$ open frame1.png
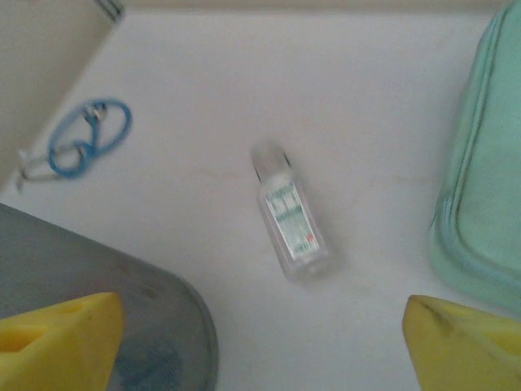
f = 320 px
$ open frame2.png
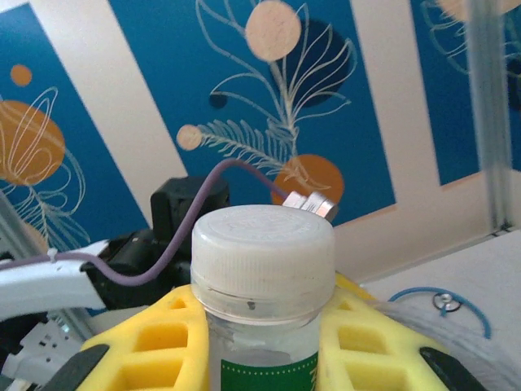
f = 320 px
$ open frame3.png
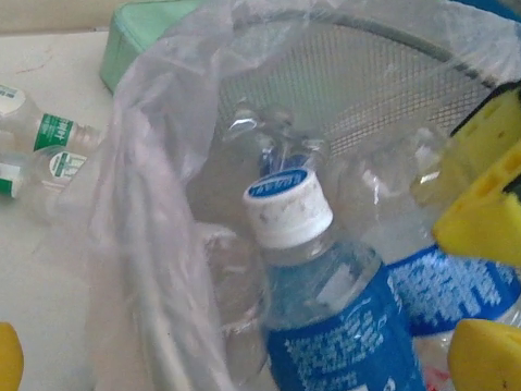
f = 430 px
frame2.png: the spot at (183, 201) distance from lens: 28 centimetres
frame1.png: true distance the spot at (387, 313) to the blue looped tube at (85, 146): 52 centimetres
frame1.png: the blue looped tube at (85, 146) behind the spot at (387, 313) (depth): 25 centimetres
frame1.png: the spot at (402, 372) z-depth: 27 centimetres
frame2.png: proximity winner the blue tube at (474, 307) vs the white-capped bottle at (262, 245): The white-capped bottle
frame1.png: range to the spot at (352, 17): 45 centimetres
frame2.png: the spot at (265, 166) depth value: 67 centimetres
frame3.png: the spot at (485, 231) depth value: 17 centimetres
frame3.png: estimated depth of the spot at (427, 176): 21 centimetres
